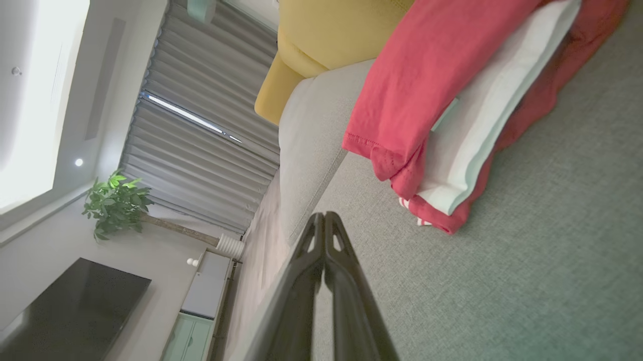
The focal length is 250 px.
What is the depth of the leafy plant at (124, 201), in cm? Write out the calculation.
Physical size ≈ 71.1 cm
Edges: (84, 211), (147, 196)
Size in the image = √((147 − 84)² + (211 − 196)²) = 65 px
Depth = focal length × physical size / size in the image = 250 × 71.1 / 65 = 273.5 cm
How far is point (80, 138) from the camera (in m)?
2.835
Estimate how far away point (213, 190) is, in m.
3.824
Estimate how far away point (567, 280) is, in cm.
10.5
